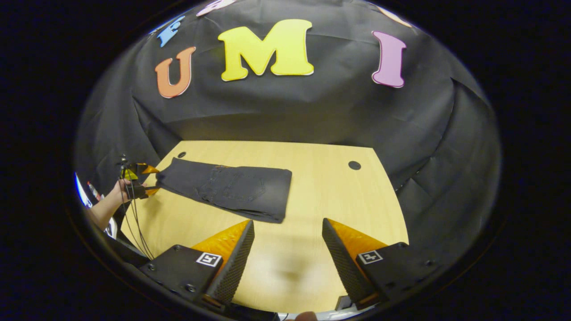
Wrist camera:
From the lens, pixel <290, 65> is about 40.2 cm away.
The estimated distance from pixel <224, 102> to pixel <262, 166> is 36.8 cm.
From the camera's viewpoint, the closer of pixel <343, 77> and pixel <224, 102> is pixel <343, 77>.
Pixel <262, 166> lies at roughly 56.2 cm from the camera.
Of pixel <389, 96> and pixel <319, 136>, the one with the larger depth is pixel <319, 136>.
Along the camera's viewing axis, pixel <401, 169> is 58.8 cm out.
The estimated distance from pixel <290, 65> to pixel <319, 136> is 36.5 cm.
